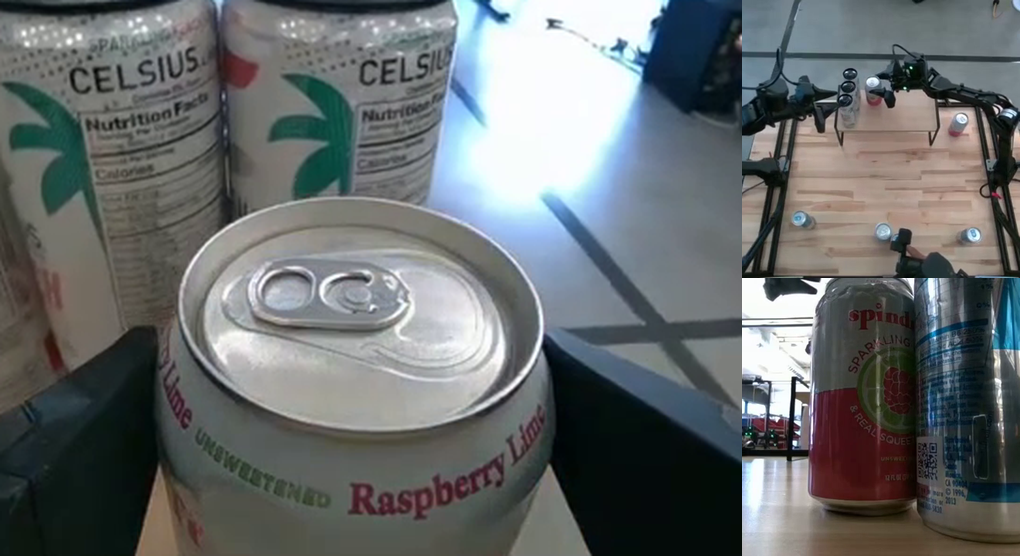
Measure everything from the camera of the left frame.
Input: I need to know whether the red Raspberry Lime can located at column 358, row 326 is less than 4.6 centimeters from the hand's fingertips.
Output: yes
